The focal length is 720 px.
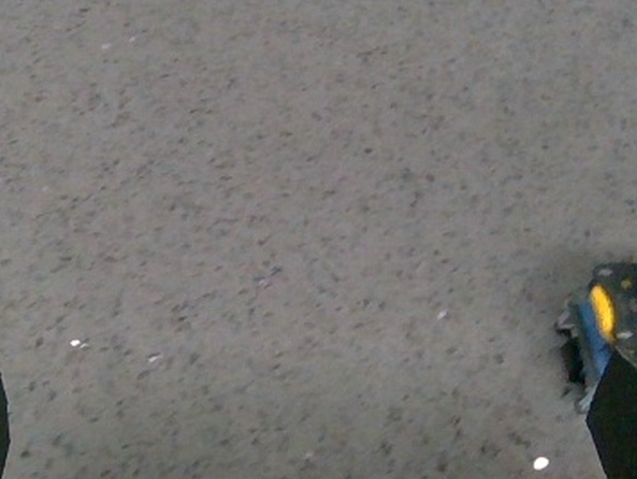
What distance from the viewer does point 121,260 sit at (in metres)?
0.23

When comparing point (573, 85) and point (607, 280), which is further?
point (573, 85)

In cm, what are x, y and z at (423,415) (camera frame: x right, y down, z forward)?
(2.9, 4.9, 20.8)

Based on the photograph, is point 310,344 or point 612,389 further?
point 310,344

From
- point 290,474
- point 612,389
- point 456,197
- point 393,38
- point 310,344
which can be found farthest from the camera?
point 393,38

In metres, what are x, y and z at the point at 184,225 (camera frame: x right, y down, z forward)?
(-0.045, -0.005, 0.238)

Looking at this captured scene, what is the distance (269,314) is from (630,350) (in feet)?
0.32

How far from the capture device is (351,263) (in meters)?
0.24

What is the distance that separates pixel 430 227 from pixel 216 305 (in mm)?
77

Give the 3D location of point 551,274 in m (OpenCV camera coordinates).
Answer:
(0.073, 0.011, 0.241)

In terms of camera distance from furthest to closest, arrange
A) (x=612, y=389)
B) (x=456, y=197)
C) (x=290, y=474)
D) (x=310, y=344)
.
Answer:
1. (x=456, y=197)
2. (x=310, y=344)
3. (x=290, y=474)
4. (x=612, y=389)

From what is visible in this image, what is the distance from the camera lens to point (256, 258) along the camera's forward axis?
0.766 feet

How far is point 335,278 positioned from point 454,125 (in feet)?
0.28

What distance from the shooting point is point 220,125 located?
0.27 m

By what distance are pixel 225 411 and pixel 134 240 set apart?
6.7 centimetres

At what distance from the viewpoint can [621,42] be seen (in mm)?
316

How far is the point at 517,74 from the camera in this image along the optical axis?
29.8cm

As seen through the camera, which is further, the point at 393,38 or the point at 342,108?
the point at 393,38

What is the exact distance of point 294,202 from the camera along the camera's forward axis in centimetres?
24.9

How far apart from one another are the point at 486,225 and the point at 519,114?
2.29 inches

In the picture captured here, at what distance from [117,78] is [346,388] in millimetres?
154

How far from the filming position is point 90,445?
0.19 m

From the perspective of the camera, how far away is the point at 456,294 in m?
0.23
